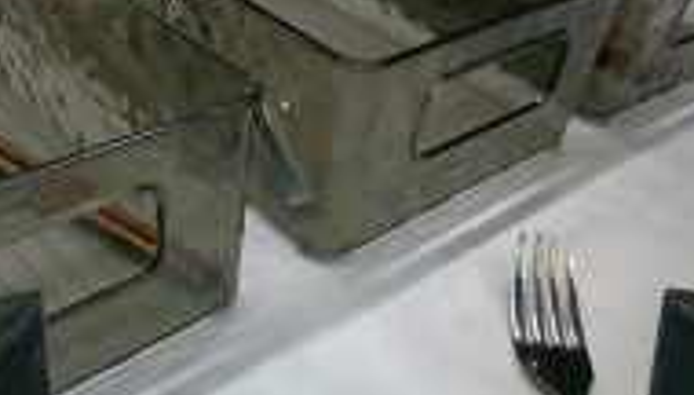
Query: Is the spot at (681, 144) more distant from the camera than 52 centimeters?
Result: No.
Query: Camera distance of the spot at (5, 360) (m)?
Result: About 0.079 meters.
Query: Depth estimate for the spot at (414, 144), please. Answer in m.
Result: 0.270 meters, roughly.
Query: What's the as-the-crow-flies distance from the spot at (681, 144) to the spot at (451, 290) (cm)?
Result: I'd say 16.9 centimeters.
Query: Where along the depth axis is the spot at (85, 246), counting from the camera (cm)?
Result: Around 26.0 centimeters.
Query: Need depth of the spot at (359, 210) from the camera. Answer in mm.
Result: Roughly 268 millimeters.
